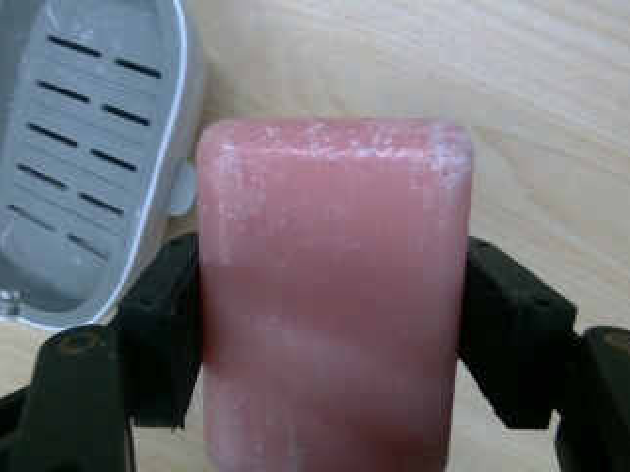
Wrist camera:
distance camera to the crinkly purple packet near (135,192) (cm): not in frame
soap dish (x, y): (48,162)
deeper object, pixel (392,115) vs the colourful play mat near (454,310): no colourful play mat in view
camera-to-pixel (130,38) distance (cm): 14.1
